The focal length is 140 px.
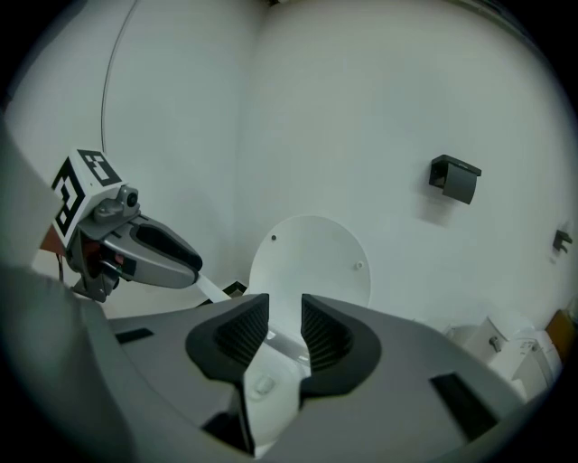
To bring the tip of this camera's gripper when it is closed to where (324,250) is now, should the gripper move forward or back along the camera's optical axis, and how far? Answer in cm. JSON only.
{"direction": "forward", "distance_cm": 24.7}

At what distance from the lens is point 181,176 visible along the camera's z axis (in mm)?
570

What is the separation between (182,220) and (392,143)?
1043 mm

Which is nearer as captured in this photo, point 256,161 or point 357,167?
point 357,167

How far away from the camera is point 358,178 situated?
19.87 inches

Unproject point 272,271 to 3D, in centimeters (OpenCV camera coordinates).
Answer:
(-5.0, 14.1, 42.6)

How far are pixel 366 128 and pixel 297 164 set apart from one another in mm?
343

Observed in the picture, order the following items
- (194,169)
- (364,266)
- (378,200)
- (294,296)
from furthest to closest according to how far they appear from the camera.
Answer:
(194,169) > (378,200) > (294,296) > (364,266)

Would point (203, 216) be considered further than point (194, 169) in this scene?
Yes

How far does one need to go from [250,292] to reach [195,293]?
1.955 feet

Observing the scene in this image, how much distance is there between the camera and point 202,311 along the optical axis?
0.218ft

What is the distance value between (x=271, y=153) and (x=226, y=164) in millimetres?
315

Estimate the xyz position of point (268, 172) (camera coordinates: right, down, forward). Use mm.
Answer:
(-105, -308, 716)

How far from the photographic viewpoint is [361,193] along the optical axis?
20.19 inches

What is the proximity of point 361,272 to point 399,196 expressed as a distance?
37.1cm

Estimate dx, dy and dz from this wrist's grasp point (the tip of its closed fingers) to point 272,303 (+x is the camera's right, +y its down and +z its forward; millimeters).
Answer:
(-46, 204, 323)

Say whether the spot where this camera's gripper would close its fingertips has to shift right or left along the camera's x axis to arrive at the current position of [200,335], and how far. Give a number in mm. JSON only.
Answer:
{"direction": "left", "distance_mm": 32}

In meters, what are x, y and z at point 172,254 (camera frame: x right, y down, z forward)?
(-0.162, 0.037, 0.156)

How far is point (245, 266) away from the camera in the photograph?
99.9 cm

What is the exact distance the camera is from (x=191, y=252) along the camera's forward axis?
0.513 feet

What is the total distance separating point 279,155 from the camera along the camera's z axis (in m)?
0.661

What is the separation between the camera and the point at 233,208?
3.036 ft

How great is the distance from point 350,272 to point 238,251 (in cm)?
86.7

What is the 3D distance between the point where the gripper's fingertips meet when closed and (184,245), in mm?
149

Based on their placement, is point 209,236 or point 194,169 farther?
point 209,236

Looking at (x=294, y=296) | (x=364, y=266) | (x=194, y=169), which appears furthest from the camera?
(x=194, y=169)

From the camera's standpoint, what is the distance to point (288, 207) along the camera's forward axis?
2.308 ft
